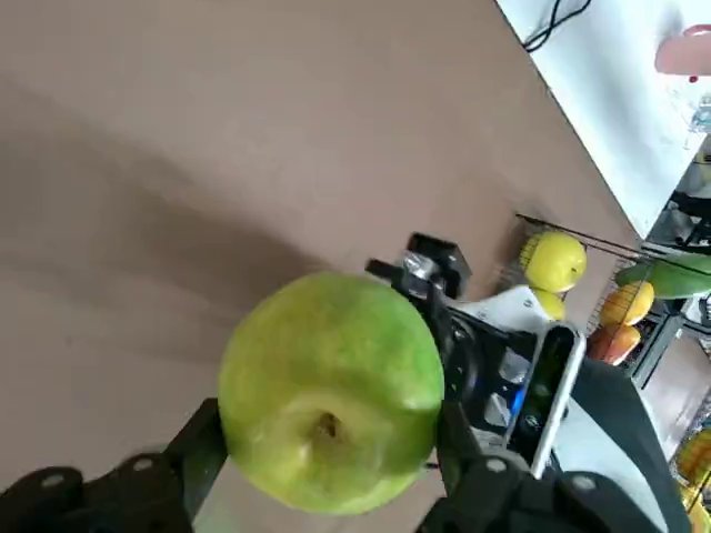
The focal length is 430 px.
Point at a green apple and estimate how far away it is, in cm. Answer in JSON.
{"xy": [331, 380], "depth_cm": 12.1}
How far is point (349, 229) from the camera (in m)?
0.600
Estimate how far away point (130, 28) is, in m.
0.386
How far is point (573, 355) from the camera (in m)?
0.210
